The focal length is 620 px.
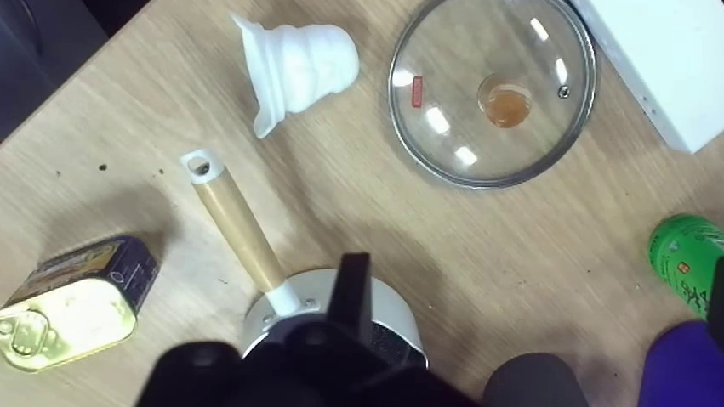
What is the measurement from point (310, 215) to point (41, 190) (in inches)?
8.40

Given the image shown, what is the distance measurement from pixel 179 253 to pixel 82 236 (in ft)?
0.257

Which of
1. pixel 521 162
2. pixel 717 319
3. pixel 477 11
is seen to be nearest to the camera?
pixel 717 319

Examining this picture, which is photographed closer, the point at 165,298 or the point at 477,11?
the point at 477,11

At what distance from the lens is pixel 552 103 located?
51.6 cm

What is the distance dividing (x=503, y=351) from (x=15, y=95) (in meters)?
0.697

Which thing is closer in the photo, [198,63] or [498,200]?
[198,63]

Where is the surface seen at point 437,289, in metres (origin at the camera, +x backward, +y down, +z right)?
(-0.583, 0.081, 0.072)

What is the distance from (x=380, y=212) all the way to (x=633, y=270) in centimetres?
25.5

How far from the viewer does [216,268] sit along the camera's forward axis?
22.05 inches

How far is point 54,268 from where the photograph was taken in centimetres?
52.4

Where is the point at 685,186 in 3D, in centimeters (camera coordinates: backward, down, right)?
(-55.2, -1.6, 30.0)

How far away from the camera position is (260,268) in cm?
47.4

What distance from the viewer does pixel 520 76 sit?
1.662 ft

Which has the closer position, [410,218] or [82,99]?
[82,99]

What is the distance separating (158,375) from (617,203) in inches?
20.67

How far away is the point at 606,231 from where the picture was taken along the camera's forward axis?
0.567 metres

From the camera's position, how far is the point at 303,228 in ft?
1.828

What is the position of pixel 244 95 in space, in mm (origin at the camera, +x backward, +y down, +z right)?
(-510, -86, -92)

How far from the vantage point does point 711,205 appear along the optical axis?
1.836 feet

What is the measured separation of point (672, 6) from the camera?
1.398ft

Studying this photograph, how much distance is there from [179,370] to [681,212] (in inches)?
22.16

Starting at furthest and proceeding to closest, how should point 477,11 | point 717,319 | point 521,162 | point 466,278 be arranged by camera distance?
point 466,278
point 521,162
point 477,11
point 717,319
